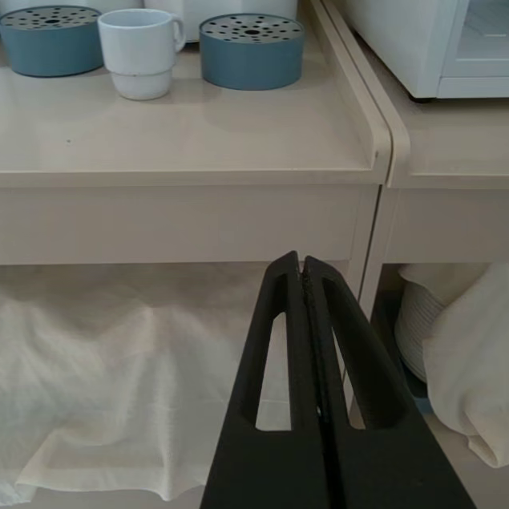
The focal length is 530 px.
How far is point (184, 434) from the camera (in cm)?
74.9
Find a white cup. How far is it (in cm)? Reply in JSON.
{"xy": [139, 33], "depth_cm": 49.8}
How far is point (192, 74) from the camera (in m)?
0.601
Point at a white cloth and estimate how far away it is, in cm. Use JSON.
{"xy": [33, 375], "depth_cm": 73.8}
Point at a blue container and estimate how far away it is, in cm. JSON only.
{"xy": [250, 42], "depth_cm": 54.0}
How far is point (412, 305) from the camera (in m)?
0.812
